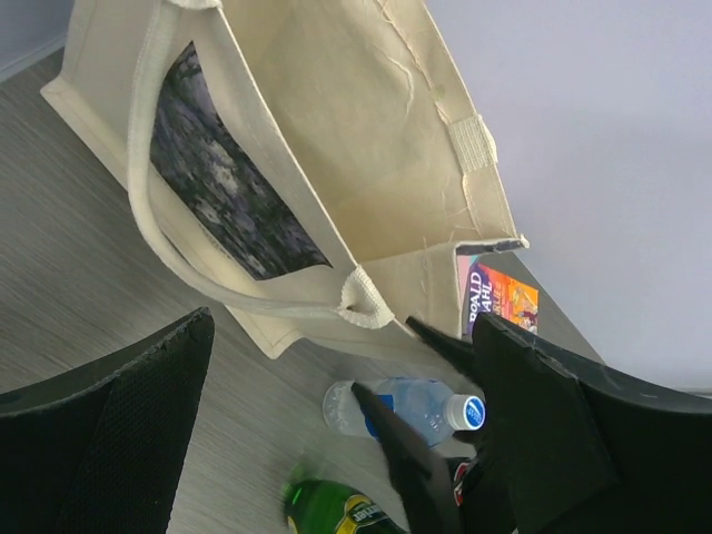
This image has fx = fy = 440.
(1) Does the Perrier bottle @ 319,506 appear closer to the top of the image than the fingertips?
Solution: Nope.
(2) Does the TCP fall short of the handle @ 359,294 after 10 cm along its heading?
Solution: Nope.
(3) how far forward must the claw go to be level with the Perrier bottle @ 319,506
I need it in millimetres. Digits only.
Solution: 13
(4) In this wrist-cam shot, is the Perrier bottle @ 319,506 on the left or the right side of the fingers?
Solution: left
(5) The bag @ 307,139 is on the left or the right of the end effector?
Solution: left
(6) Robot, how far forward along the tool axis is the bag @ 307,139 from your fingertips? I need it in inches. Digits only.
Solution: 12.3
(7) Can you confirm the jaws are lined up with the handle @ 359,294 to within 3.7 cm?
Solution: Nope.
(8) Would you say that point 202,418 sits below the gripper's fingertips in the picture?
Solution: Yep.
